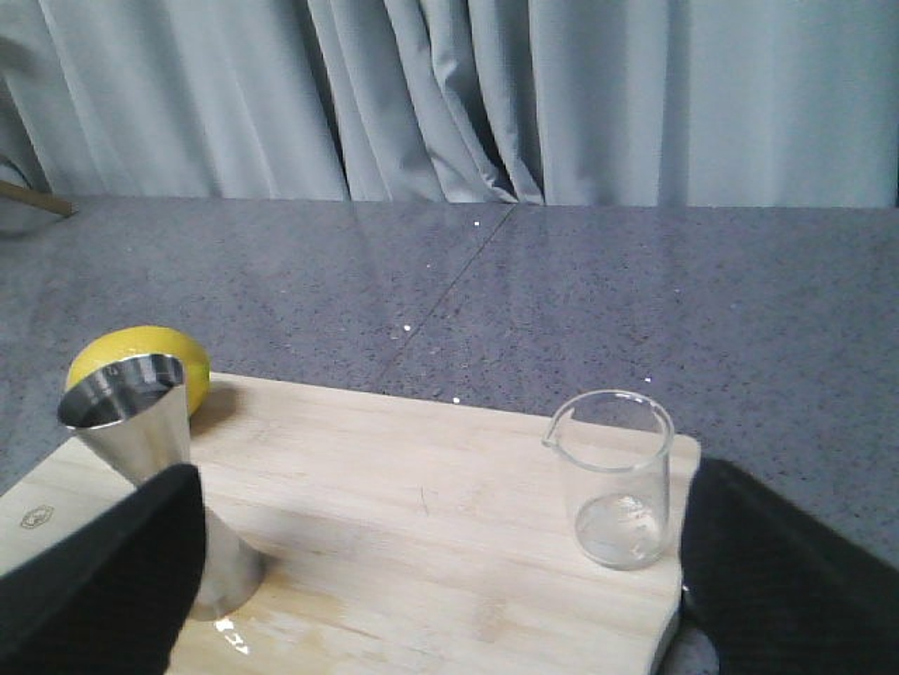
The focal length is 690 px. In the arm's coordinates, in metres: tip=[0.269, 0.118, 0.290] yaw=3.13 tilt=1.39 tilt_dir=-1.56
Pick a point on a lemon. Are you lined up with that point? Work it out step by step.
Lemon: at (135, 341)
Where the gripper would land if lowered vertically: below the picture
Offset right in the picture ~ -0.197 m
Offset up in the picture ~ 0.258 m
Picture right, in the arm's axes = (cos(yaw), sin(yaw)) = (cos(3.13), sin(3.13)) = (-1.000, 0.012)
Picture up, in the arm's axes = (-sin(yaw), cos(yaw)) = (-0.012, -1.000)
Move = offset right * picture right + offset up * picture up = -0.197 * (-1.000, 0.012) + 0.258 * (-0.012, -1.000) = (0.194, -0.260) m
Target = tip + move = (0.269, 0.118) + (0.194, -0.260) = (0.463, -0.142) m
Length of the move = sqrt(0.194**2 + (-0.260)**2) = 0.324 m
Lined up (within 0.02 m)? 0.324 >= 0.02, so no
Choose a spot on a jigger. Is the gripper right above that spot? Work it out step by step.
Jigger: at (127, 408)
Where the gripper would land if lowered vertically: below the picture
Offset right in the picture ~ -0.135 m
Offset up in the picture ~ 0.131 m
Picture right, in the arm's axes = (cos(yaw), sin(yaw)) = (cos(3.13), sin(3.13)) = (-1.000, 0.012)
Picture up, in the arm's axes = (-sin(yaw), cos(yaw)) = (-0.012, -1.000)
Move = offset right * picture right + offset up * picture up = -0.135 * (-1.000, 0.012) + 0.131 * (-0.012, -1.000) = (0.133, -0.133) m
Target = tip + move = (0.269, 0.118) + (0.133, -0.133) = (0.402, -0.015) m
Length of the move = sqrt(0.133**2 + (-0.133)**2) = 0.188 m
Lined up (within 0.02 m)? 0.188 >= 0.02, so no
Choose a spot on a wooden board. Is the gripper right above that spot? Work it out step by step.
Wooden board: at (408, 519)
Where the gripper would land if lowered vertically: below the picture
Offset right in the picture ~ -0.046 m
Offset up in the picture ~ 0.155 m
Picture right, in the arm's axes = (cos(yaw), sin(yaw)) = (cos(3.13), sin(3.13)) = (-1.000, 0.012)
Picture up, in the arm's axes = (-sin(yaw), cos(yaw)) = (-0.012, -1.000)
Move = offset right * picture right + offset up * picture up = -0.046 * (-1.000, 0.012) + 0.155 * (-0.012, -1.000) = (0.044, -0.156) m
Target = tip + move = (0.269, 0.118) + (0.044, -0.156) = (0.313, -0.038) m
Length of the move = sqrt(0.044**2 + (-0.156)**2) = 0.162 m
Lined up (within 0.02 m)? 0.162 >= 0.02, so no
